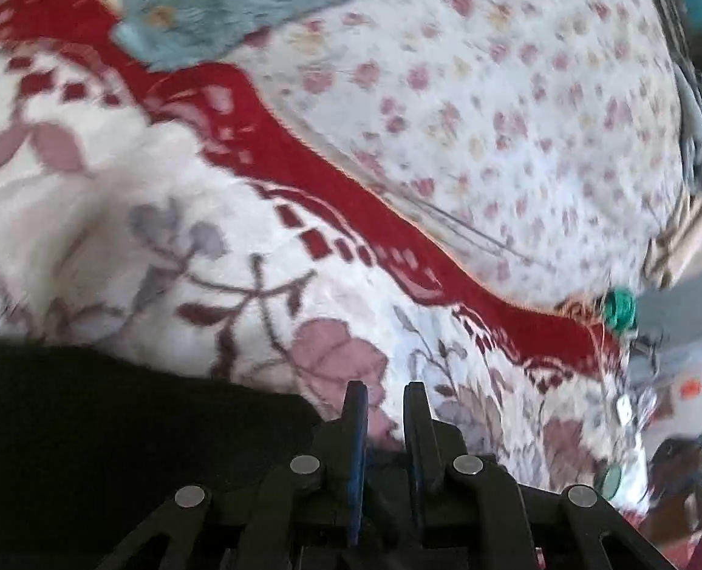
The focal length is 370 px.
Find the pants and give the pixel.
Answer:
(85, 412)

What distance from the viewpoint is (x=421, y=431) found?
0.092m

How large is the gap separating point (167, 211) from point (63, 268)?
0.227 ft

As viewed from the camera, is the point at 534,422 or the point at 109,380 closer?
the point at 109,380

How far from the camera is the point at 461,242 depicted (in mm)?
522

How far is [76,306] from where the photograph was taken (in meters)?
0.126

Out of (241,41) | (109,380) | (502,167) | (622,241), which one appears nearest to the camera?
(109,380)

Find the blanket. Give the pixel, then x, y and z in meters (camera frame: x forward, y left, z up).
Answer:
(116, 224), at (0.155, 0.114, 0.030)

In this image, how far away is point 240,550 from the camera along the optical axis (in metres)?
0.055

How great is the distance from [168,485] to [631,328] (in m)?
1.067

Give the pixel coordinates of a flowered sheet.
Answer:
(481, 109)

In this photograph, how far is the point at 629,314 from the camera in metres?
0.775

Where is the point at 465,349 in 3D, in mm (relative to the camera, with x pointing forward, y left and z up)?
(398, -127, -72)

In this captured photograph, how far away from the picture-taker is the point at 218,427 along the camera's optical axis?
14.3 centimetres

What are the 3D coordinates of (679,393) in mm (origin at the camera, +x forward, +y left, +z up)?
(3027, -3869, -1240)

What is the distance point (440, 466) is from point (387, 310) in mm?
246

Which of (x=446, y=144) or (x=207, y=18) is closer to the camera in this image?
(x=207, y=18)

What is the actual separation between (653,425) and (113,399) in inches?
193.73

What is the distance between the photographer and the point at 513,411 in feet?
1.450

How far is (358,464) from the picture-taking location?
8.5cm
